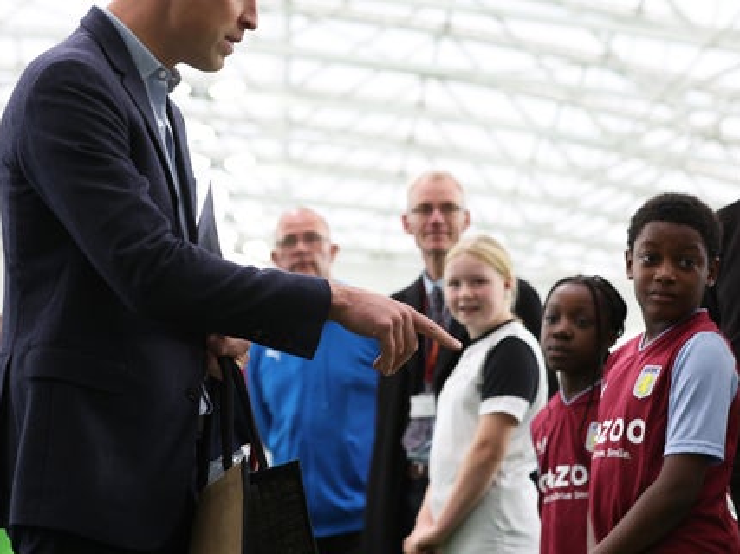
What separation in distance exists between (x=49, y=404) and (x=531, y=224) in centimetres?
2457

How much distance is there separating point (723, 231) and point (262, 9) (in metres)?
14.0

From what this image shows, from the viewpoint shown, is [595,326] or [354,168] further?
[354,168]

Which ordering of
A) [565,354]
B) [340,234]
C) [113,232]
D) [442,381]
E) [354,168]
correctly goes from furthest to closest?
1. [340,234]
2. [354,168]
3. [442,381]
4. [565,354]
5. [113,232]

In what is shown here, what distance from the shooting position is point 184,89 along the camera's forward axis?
50.3 ft

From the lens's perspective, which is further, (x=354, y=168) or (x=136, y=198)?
(x=354, y=168)

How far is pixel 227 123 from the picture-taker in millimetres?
23047

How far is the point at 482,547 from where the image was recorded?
4.01m

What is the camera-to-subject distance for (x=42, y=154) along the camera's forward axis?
1970 mm

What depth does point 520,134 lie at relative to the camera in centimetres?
2231

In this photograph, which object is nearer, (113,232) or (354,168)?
(113,232)

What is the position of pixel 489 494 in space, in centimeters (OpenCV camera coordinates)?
(35, 65, 405)

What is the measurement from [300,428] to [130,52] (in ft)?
9.03

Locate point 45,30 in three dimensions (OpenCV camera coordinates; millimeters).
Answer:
(-4056, -3096, 17409)

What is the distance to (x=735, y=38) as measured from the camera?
1507cm

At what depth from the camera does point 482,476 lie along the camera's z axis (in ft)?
13.1

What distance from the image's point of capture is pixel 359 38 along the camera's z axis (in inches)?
730

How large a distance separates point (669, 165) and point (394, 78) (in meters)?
4.41

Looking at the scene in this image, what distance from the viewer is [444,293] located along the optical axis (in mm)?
4595

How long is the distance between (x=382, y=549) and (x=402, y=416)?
17.9 inches

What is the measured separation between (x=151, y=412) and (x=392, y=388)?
2672mm

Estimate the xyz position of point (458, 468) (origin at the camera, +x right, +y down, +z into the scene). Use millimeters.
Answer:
(265, 574, 4101)

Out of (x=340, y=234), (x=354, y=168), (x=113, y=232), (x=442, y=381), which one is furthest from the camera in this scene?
(x=340, y=234)
